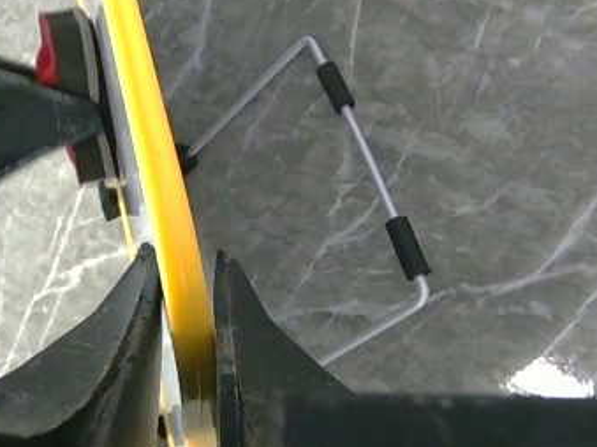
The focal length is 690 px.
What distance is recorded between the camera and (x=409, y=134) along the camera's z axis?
32.1 centimetres

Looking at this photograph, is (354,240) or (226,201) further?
(226,201)

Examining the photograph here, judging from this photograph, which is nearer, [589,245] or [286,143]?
[589,245]

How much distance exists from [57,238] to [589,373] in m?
0.380

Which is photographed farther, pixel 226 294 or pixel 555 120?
pixel 555 120

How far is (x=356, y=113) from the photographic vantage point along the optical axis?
339 mm

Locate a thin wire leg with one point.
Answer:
[377, 178]

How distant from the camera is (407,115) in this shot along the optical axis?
1.055 ft

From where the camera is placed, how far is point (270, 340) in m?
0.097

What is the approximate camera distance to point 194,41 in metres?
0.410

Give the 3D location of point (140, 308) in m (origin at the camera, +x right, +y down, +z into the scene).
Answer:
(-0.025, 0.014, 0.109)

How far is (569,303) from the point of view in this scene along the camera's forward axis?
0.921 feet

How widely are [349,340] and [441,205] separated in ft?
0.271

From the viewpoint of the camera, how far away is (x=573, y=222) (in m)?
0.279

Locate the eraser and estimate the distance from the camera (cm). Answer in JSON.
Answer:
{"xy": [62, 48], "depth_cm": 25.2}

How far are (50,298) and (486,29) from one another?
15.05 inches

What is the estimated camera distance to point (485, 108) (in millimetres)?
299

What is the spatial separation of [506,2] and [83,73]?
17.4 centimetres

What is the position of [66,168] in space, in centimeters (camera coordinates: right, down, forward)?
(-17.5, -4.2, 50.4)
